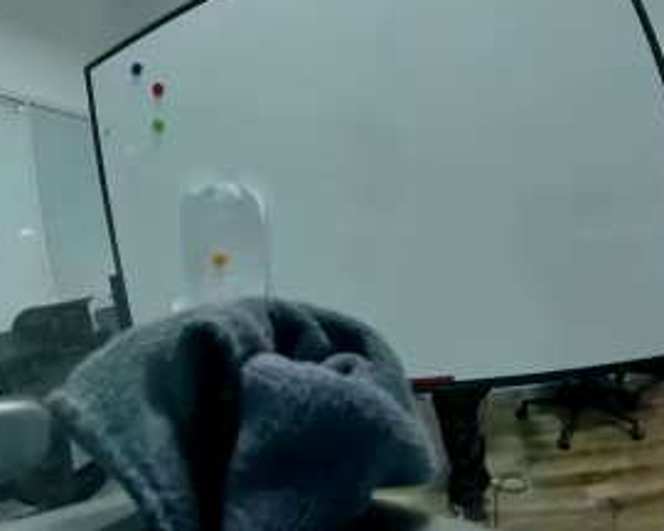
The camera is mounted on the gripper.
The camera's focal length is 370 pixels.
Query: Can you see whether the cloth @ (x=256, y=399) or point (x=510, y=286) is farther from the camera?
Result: point (x=510, y=286)
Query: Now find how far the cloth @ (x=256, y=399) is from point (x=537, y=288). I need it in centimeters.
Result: 65.8 centimeters
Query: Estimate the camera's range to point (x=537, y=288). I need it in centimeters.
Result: 61.9 centimeters
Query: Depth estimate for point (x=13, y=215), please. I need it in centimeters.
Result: 158.9 centimeters
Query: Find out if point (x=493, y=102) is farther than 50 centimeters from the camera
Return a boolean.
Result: true
